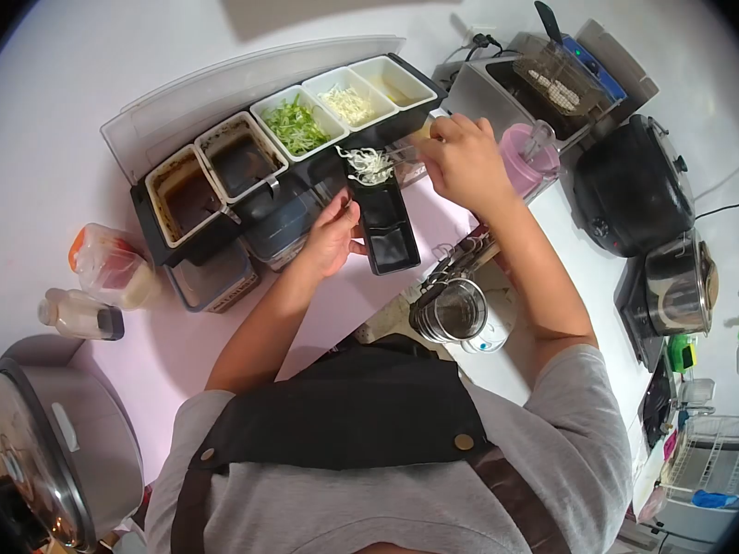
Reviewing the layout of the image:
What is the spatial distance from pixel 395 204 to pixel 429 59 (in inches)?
17.50

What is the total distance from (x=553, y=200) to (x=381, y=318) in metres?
0.94

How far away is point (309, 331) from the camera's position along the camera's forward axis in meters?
0.47

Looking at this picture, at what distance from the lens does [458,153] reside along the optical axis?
253 millimetres

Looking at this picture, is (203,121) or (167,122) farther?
(203,121)

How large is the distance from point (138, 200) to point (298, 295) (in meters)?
0.26

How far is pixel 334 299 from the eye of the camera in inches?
19.11

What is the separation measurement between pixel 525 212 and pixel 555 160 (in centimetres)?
27.7

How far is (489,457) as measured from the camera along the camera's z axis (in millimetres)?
157

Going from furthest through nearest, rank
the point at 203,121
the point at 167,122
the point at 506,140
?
the point at 506,140, the point at 203,121, the point at 167,122

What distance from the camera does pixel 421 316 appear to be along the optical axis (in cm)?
63.7

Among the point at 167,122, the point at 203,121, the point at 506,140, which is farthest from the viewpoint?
the point at 506,140

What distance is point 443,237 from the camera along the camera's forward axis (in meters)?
0.54

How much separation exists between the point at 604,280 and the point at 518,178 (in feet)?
1.40

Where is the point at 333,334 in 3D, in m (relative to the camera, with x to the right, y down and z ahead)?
(-0.061, 0.098, 0.473)

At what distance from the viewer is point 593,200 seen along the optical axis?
0.50 meters

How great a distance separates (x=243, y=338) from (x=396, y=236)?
0.24 metres

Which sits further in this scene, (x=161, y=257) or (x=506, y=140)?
(x=506, y=140)

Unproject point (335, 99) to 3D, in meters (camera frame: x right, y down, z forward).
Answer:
(-0.053, -0.282, 0.384)

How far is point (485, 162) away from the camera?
0.25 m

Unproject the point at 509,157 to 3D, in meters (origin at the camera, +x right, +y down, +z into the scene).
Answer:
(0.233, -0.200, 0.399)

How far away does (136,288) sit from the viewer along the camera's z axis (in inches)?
13.27
